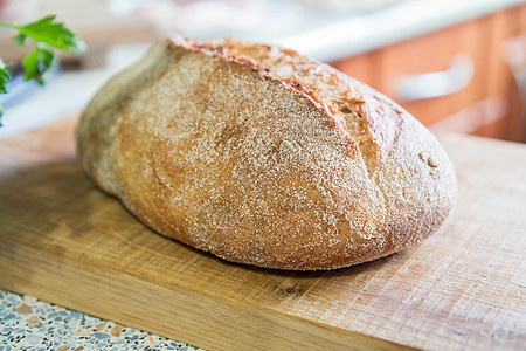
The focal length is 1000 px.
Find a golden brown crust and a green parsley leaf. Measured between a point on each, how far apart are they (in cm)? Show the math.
Golden brown crust: pixel (263, 157), depth: about 59.4 cm
Green parsley leaf: pixel (53, 34), depth: about 64.6 cm
Difference in the image plane: about 15.9 cm
Depth difference = 64.6 - 59.4 = 5.2 cm
Straight-line distance = sqrt(difference in the image plane^2 + depth difference^2) = sqrt(15.9^2 + 5.2^2) = 16.7 cm
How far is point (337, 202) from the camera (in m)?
0.582
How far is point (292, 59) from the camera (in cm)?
68.1
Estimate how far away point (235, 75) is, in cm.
63.4
